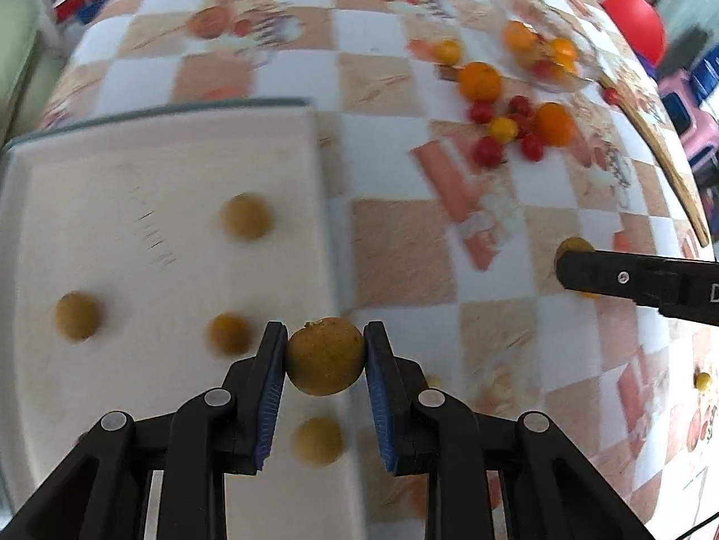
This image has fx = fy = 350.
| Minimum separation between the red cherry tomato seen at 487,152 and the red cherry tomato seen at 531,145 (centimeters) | 2.8 |
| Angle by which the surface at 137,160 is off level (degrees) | 3 |
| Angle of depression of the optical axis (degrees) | 73 |
